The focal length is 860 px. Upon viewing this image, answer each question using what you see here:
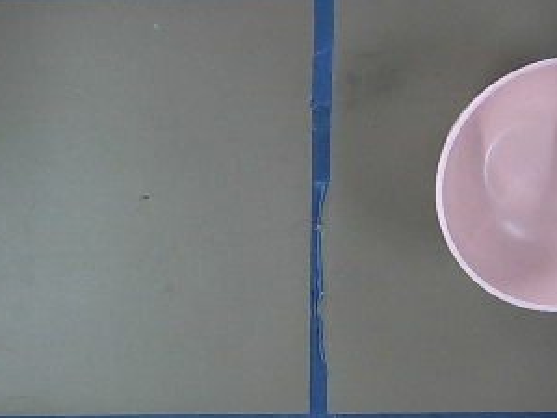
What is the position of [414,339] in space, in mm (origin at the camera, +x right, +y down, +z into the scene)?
(75, 71, 472)

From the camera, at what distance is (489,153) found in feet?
1.461

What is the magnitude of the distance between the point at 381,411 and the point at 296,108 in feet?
0.575

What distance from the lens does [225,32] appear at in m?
0.434

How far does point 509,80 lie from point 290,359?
19.1cm

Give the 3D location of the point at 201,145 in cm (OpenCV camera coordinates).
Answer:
(-4.0, -3.3, 44.7)

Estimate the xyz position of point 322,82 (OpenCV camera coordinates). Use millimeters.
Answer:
(22, -64, 440)

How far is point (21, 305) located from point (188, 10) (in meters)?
0.181

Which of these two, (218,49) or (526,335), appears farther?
(526,335)

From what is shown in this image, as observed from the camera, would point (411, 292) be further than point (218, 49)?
Yes

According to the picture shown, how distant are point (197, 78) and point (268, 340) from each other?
0.146 metres

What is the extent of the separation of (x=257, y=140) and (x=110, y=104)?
0.077m

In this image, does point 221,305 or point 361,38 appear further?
point 221,305

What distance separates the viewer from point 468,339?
472mm

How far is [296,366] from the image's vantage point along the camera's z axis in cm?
47.4

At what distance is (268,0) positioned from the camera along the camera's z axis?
43.1 cm

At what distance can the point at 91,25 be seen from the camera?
1.418 ft

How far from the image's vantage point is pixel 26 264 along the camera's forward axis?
0.460m

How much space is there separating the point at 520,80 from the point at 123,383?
263 mm

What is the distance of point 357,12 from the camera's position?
1.418 ft

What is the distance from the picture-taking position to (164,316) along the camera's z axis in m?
0.467
